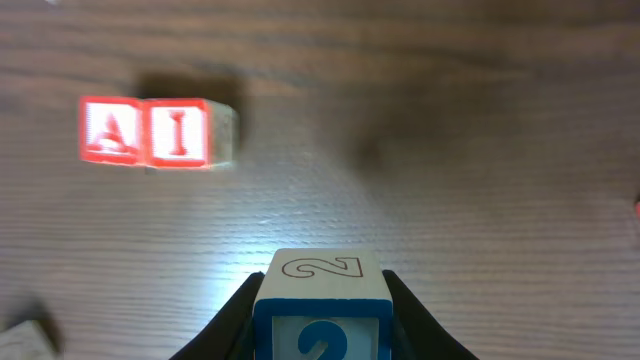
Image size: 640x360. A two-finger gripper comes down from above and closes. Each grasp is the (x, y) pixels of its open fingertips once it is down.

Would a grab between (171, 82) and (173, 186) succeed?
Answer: Yes

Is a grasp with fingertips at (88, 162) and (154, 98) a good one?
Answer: No

